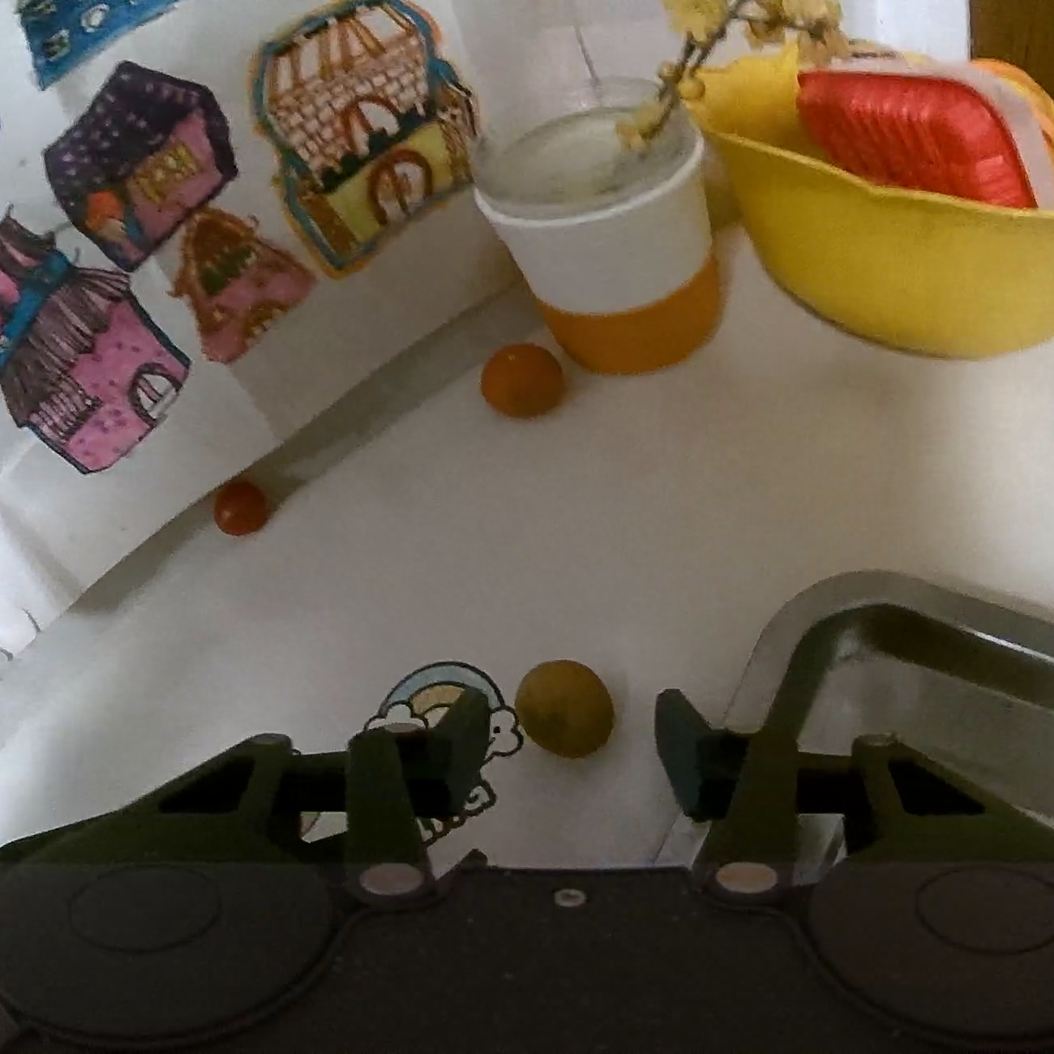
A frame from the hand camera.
Next: the orange located at [524, 382] or the yellow bowl, which is closer to the camera?
Answer:
yellow bowl
What's the grasp width for the orange located at [524, 382]? I need it in metres. Round it.
Answer:
0.03
Distance of the orange located at [524, 382] relative to the yellow bowl located at [921, 272]? I need it in metres. Round it.
Answer:
0.16
